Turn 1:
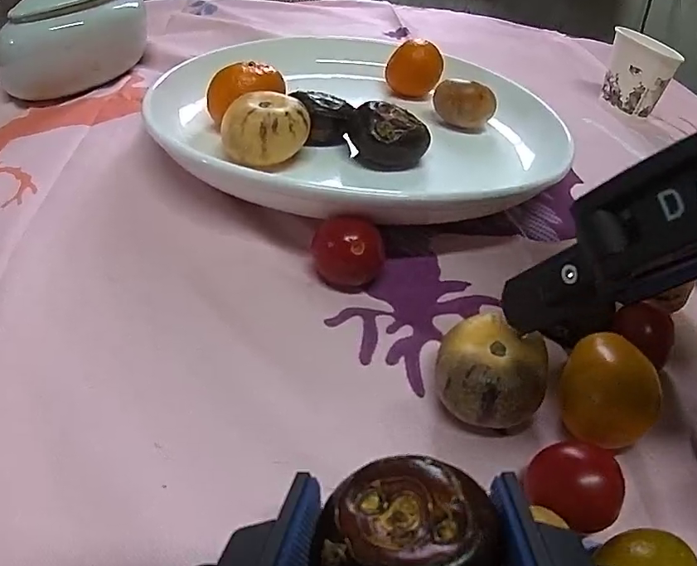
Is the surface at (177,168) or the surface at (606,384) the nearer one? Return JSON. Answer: {"value": "surface at (606,384)"}
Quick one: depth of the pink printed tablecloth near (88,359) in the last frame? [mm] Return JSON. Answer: {"value_mm": 170}
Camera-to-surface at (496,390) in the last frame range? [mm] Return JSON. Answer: {"value_mm": 151}
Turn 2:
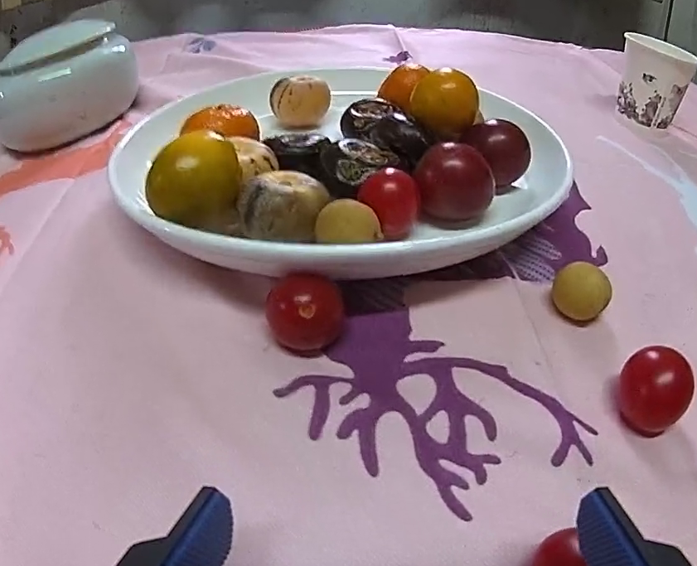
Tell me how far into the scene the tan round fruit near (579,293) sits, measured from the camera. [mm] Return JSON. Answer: {"value_mm": 195}
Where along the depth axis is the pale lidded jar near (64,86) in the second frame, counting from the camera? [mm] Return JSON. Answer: {"value_mm": 328}
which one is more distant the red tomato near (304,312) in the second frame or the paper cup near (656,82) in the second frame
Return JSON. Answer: {"value": "paper cup"}
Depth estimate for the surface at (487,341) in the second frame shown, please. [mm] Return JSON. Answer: {"value_mm": 194}
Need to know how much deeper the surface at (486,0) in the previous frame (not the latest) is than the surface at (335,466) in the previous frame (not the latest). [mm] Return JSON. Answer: {"value_mm": 835}
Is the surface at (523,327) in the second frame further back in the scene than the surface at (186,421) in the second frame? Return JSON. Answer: {"value": true}
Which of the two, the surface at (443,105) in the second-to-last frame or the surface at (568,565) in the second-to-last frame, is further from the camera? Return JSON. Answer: {"value": "surface at (443,105) in the second-to-last frame"}
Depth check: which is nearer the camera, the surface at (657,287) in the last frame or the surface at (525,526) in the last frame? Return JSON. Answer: {"value": "surface at (525,526) in the last frame"}
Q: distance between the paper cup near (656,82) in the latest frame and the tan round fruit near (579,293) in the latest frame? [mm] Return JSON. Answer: {"value_mm": 286}
